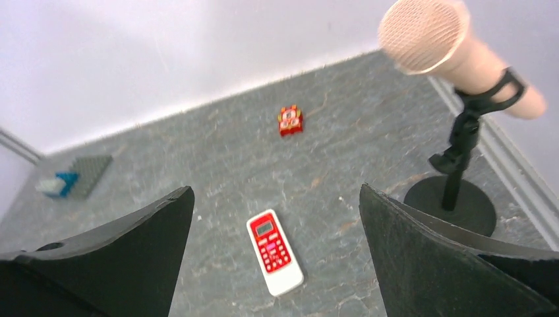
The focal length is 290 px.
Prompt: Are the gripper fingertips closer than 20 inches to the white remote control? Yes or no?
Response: yes

